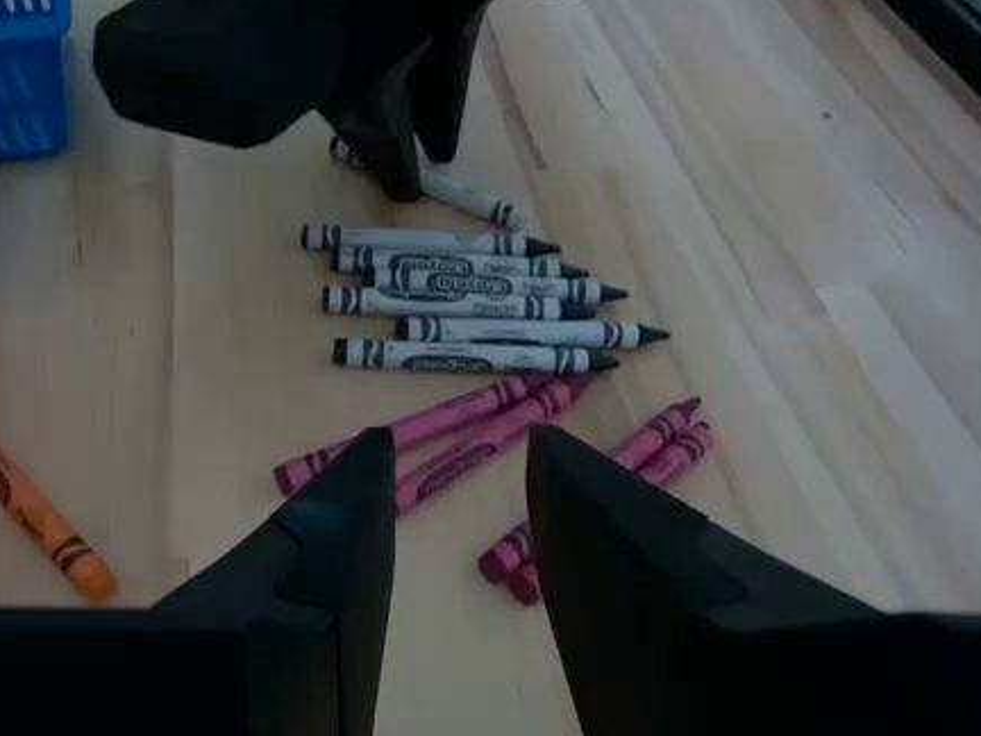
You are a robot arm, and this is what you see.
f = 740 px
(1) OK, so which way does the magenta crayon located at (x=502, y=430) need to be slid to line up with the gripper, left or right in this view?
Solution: Left
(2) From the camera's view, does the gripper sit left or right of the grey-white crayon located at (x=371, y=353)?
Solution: Right
